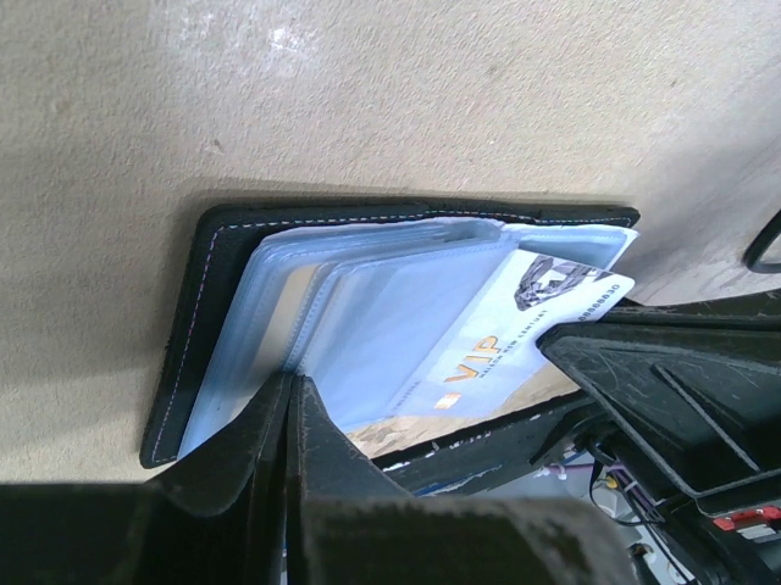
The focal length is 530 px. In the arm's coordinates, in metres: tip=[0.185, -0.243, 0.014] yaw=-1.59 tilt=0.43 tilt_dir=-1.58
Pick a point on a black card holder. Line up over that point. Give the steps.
Black card holder: pixel (236, 226)
Spot straight below the gripper: (274, 351)
Error right in the image ≈ -0.009 m
Error up in the image ≈ 0.058 m
Image right, in the arm's axes = (cos(yaw), sin(yaw)) = (cos(-1.59), sin(-1.59)) = (-0.019, -1.000)
Image up, in the arm's axes = (-sin(yaw), cos(yaw)) = (1.000, -0.019)
Move = error right × image right + error up × image up = -0.009 × (-0.019, -1.000) + 0.058 × (1.000, -0.019) = (0.058, 0.008) m
Target = tip + move = (0.185, -0.243) + (0.058, 0.008) = (0.243, -0.235) m
Length of the move = √(0.058² + 0.008²) = 0.059 m
Lined up to begin with (within 0.02 m)? 0.059 ≥ 0.02, so no
